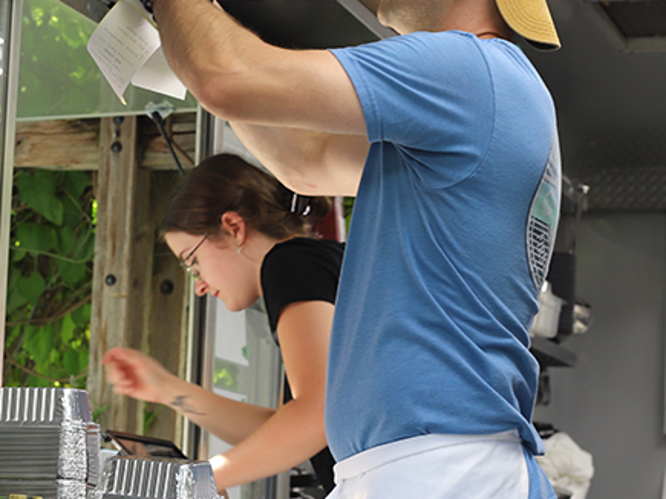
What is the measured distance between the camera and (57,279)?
16.9 feet

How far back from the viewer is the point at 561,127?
698 cm

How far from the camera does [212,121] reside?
4202mm

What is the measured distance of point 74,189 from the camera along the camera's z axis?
5128 millimetres

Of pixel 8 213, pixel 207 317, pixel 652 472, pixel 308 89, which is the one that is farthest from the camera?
pixel 652 472

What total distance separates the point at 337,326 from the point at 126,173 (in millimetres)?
2508

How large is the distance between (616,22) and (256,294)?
2611 mm

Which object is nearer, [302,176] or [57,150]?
[302,176]

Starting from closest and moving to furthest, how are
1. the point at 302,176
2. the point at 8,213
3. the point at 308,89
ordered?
the point at 308,89 → the point at 302,176 → the point at 8,213

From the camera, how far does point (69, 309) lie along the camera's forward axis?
5.11 meters

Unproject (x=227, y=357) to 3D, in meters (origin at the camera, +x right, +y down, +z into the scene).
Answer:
(-0.29, 0.30, 4.35)

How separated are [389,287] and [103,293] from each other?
8.40ft

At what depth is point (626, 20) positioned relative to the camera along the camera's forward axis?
18.3 feet

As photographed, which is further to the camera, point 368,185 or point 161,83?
point 161,83

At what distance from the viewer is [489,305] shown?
193cm

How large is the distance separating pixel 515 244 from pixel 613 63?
423 centimetres

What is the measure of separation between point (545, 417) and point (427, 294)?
6109 millimetres

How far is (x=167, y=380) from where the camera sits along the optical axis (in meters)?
3.21

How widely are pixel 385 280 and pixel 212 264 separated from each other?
1.53 metres

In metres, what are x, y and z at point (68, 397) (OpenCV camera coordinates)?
(-0.35, 0.19, 2.05)

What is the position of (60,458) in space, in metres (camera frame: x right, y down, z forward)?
(-0.35, 0.27, 2.02)

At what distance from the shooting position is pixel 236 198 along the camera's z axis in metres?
3.34

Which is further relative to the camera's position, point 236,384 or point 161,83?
point 236,384
